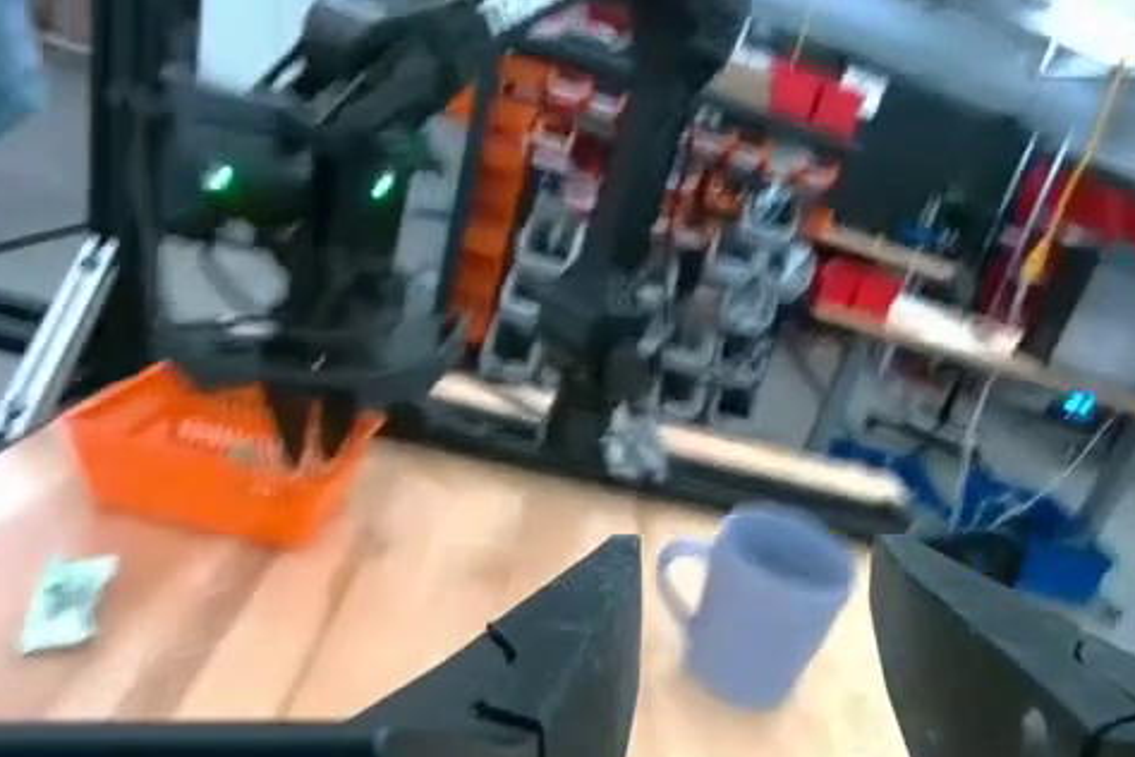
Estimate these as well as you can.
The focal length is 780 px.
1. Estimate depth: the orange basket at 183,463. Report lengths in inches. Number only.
17.0
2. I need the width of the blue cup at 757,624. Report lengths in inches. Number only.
4.2
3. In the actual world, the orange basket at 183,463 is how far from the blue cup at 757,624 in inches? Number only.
13.3
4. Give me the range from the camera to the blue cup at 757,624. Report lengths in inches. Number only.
17.6
